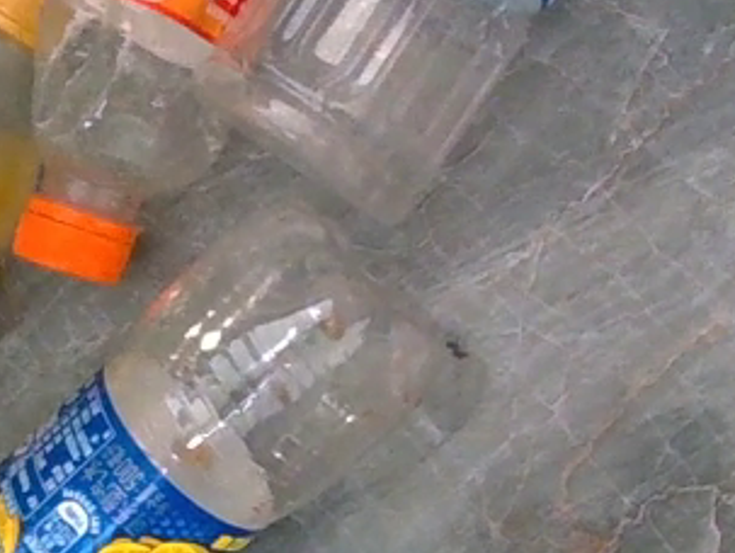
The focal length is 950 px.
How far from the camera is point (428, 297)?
26.4 centimetres

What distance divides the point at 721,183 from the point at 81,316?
7.53 inches

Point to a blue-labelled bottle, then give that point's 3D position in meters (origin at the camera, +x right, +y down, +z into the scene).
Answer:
(168, 476), at (-0.044, 0.044, 0.214)

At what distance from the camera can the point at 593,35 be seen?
0.263m

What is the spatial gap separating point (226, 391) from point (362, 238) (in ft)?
0.256

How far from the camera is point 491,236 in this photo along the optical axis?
10.29 inches

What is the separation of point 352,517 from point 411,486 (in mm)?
18

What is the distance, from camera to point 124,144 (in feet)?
0.834

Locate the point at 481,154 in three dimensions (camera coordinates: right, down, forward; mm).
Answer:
(32, -35, 267)

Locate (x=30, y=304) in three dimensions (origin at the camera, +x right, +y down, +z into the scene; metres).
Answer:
(-0.104, 0.009, 0.302)

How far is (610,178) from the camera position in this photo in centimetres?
25.4

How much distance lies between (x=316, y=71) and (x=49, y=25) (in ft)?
0.261

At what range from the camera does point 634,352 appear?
0.244 m

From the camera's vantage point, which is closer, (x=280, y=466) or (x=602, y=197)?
(x=280, y=466)

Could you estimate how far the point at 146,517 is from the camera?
0.216 m

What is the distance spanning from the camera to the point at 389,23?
222mm

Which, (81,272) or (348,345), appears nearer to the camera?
(348,345)

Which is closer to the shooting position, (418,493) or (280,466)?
(280,466)
